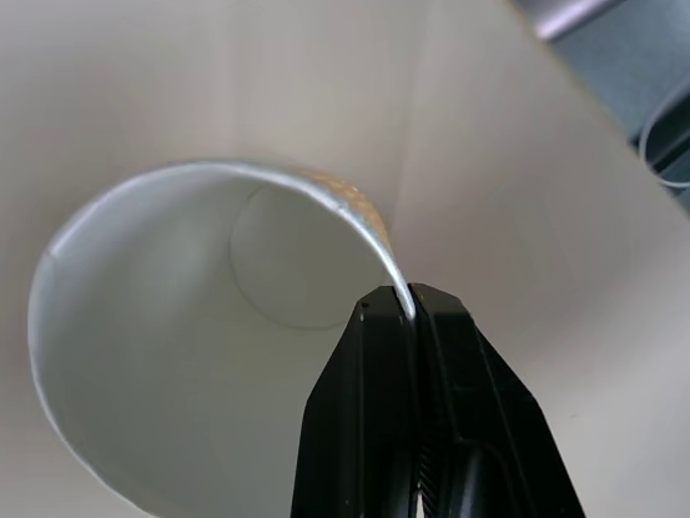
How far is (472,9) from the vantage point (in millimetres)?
165

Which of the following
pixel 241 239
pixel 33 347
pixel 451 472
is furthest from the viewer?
pixel 241 239

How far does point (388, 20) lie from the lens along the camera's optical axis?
165mm

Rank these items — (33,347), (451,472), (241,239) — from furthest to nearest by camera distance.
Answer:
(241,239) → (33,347) → (451,472)

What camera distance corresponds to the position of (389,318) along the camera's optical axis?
77mm

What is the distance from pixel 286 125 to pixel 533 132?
87mm

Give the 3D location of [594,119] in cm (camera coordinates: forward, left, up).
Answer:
(17.3, -8.8, 4.9)

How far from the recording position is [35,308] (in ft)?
0.274

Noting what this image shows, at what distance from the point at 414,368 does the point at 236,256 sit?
10.5 cm

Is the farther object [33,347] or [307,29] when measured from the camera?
[307,29]

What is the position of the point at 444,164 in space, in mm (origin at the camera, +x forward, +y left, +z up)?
(176, -35, 34)

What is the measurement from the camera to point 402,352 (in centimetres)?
7.1

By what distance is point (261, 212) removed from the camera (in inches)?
6.41

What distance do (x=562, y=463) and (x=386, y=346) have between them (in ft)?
0.089

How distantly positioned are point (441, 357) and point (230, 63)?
13.9 centimetres

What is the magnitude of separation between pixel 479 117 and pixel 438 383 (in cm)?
13.0

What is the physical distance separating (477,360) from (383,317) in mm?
16

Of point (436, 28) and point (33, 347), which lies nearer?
point (33, 347)

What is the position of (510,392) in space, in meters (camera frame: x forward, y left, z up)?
(0.066, -0.022, -0.018)

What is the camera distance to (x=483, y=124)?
0.565ft

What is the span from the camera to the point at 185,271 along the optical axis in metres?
0.144

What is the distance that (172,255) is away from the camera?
13.6 cm
